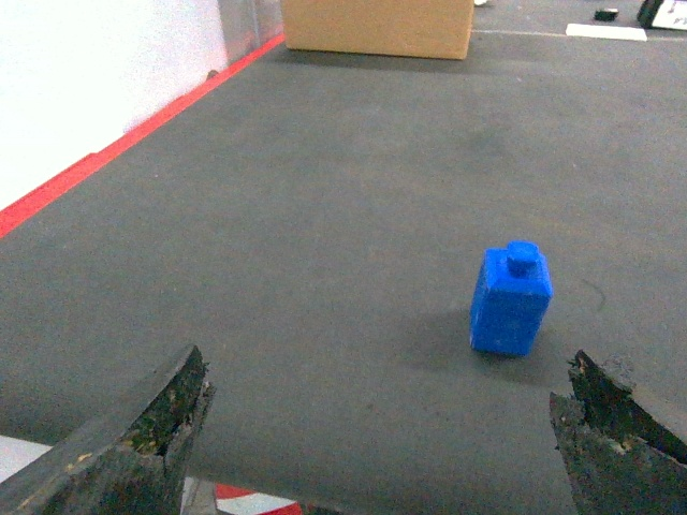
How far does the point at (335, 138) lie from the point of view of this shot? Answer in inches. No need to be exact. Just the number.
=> 27
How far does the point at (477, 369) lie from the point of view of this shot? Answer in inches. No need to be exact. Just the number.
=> 13
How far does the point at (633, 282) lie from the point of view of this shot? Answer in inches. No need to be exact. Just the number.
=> 16
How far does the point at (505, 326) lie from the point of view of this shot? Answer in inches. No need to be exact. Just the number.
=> 13
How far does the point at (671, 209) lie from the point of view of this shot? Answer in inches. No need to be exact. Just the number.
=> 21
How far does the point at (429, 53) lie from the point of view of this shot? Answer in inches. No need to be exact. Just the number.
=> 41
